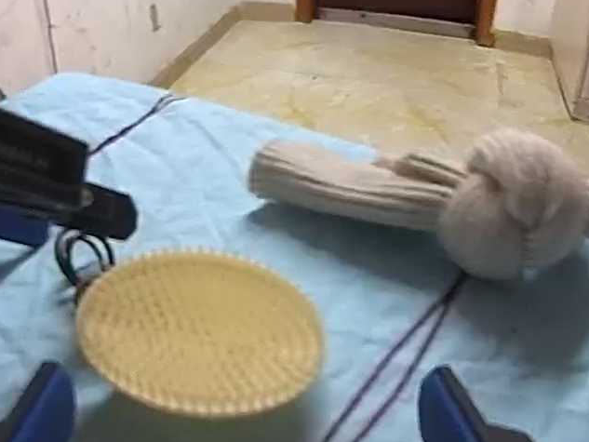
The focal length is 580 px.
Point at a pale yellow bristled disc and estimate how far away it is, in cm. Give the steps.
Pixel: (196, 335)
Edge pixels: (78, 334), (323, 334)
Span in pixels = 323 - 78 = 245 px
Actual span ≈ 7.6 cm
Depth = focal length × actual span / span in pixels = 580 × 7.6 / 245 = 18.0 cm
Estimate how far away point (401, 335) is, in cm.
20.0
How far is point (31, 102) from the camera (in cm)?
35.3
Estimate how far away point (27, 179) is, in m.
0.143
